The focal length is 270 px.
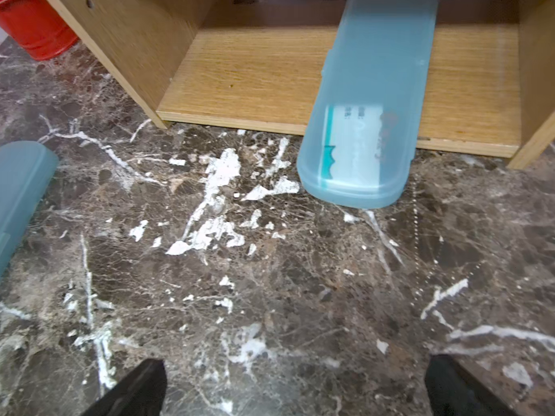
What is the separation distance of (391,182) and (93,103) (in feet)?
1.161

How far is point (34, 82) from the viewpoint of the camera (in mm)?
395

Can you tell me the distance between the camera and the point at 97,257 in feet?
0.797

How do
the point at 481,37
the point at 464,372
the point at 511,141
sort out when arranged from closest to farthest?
the point at 464,372
the point at 511,141
the point at 481,37

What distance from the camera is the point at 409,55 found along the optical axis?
0.206m

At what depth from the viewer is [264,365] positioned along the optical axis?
6.90 inches

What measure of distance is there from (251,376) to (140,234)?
14.8 cm

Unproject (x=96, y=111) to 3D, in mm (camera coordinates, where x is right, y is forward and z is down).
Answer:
(-212, 334, -105)

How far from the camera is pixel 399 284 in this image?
0.176 metres

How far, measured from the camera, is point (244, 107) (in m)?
0.247

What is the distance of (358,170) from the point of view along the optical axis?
175mm

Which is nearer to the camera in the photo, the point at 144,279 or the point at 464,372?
the point at 464,372

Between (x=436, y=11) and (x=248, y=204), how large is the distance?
0.700ft

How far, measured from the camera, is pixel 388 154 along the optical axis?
17.4 cm

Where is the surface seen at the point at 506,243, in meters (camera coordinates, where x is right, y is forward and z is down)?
(0.151, 0.171, 0.022)

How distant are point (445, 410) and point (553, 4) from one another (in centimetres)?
23.1

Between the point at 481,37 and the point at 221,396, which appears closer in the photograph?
the point at 221,396

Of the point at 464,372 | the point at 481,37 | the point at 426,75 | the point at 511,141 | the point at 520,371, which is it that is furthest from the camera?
the point at 481,37

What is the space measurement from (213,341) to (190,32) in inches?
11.36

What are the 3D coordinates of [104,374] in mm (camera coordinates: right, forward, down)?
(-126, 199, 114)

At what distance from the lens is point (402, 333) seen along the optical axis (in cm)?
16.4

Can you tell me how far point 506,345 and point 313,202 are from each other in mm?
148

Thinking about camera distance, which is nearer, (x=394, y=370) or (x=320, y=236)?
(x=394, y=370)
